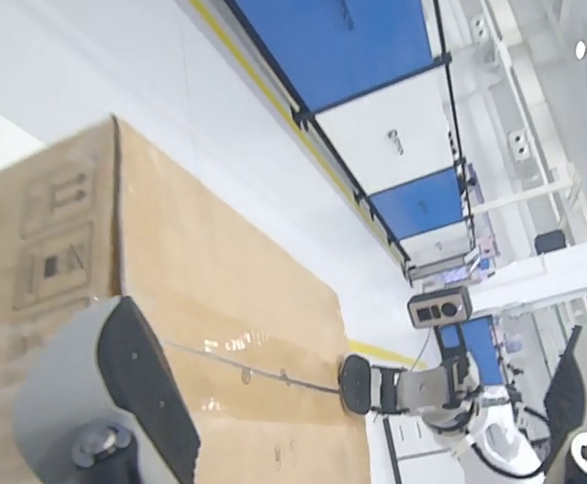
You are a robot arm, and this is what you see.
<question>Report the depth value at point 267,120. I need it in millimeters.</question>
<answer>About 2713 mm</answer>
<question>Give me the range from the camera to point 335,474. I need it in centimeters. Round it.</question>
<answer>About 34 cm</answer>
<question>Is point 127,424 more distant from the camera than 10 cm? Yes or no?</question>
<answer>No</answer>
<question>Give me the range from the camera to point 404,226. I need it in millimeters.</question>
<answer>About 4808 mm</answer>
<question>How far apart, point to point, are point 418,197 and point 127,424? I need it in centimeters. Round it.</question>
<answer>About 441 cm</answer>
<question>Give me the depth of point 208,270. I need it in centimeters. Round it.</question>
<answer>About 28 cm</answer>
